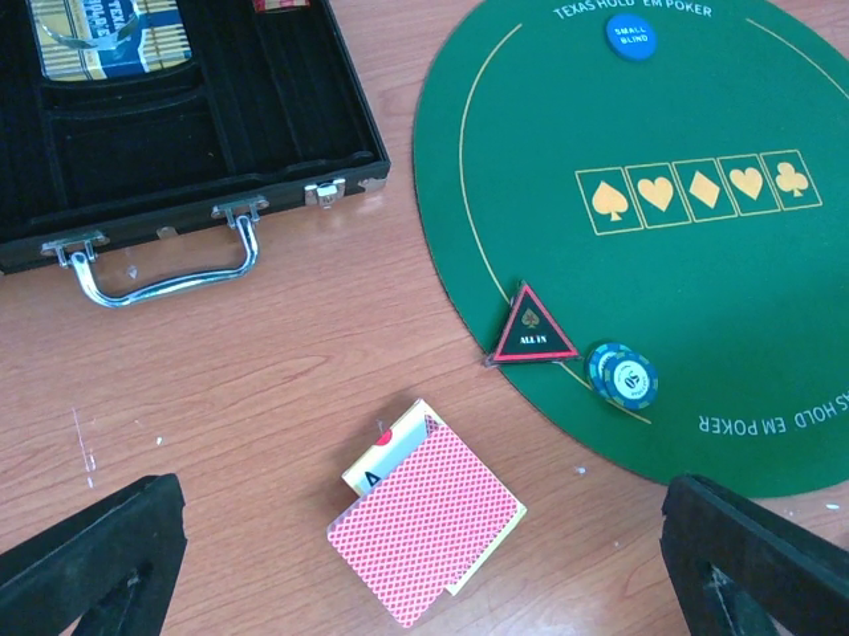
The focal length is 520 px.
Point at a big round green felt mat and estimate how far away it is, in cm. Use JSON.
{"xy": [717, 280], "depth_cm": 40.1}
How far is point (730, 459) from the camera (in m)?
0.36
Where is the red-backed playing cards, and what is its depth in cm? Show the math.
Location: (427, 530)
Opposite edges: (358, 575), (477, 456)
Span in the image = √((477 - 358)² + (575 - 456)²) = 168 px
Physical span ≈ 9.0 cm
Depth = focal length · physical span / span in the image = 520 · 9.0 / 168 = 27.9 cm
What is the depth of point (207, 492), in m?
0.29
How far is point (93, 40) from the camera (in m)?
0.34
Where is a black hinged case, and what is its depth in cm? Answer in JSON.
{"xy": [171, 145], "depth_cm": 33.6}
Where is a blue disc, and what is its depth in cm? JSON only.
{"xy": [632, 37], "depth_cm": 45.6}
